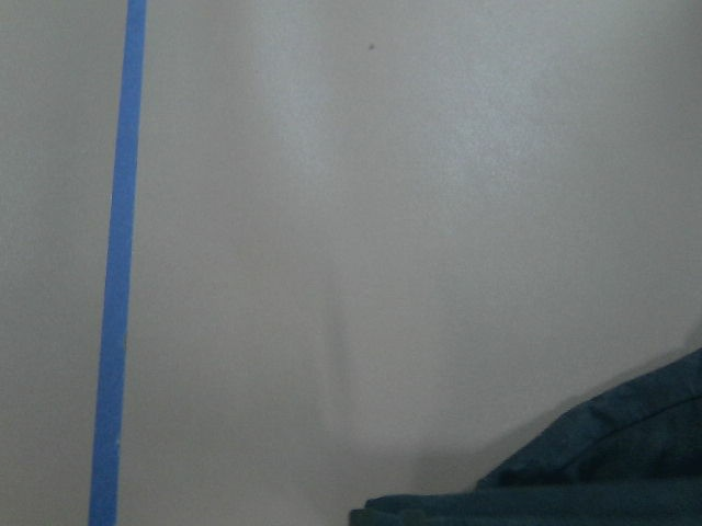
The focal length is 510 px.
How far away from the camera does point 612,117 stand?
10.29 inches

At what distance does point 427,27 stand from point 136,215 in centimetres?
17.8

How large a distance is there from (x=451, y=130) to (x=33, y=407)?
0.718ft

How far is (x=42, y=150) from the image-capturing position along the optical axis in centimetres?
23.5

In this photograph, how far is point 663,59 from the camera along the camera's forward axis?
0.907ft

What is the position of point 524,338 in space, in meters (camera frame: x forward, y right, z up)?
(0.220, 0.075, -0.031)

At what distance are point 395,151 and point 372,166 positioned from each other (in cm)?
1.4

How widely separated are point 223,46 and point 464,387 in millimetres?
204

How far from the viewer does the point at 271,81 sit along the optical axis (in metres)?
0.255

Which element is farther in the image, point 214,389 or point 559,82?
point 559,82

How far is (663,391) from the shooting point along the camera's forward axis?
211mm

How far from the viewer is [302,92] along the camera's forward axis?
25.4 cm

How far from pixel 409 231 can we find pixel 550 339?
7.7cm

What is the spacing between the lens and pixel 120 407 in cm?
20.0

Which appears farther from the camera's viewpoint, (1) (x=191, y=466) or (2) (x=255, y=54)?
(2) (x=255, y=54)

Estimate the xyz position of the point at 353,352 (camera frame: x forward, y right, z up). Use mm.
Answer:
(213, 1, -36)

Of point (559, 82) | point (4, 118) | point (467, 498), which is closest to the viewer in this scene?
point (467, 498)

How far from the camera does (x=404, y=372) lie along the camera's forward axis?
211mm

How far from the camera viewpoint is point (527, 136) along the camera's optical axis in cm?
25.4

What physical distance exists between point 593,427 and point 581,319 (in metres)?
0.046

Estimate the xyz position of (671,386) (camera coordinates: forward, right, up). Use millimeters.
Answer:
(212, 133, -50)

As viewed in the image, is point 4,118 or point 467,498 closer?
point 467,498

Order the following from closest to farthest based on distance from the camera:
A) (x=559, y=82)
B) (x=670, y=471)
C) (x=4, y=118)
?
(x=670, y=471), (x=4, y=118), (x=559, y=82)
